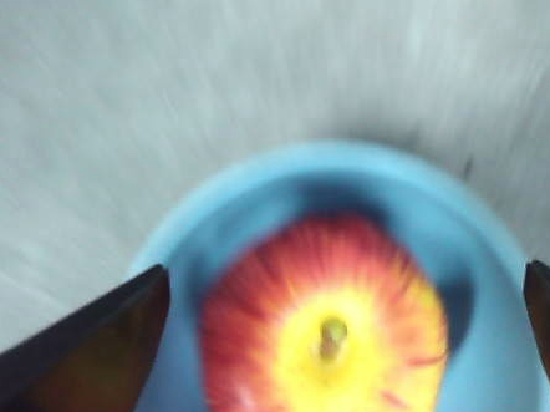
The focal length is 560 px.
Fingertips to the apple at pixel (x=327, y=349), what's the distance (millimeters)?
30mm

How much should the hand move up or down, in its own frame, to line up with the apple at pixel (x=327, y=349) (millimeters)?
down: 28mm

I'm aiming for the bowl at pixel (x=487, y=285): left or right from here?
right

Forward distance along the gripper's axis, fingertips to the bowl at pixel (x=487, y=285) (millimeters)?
42mm

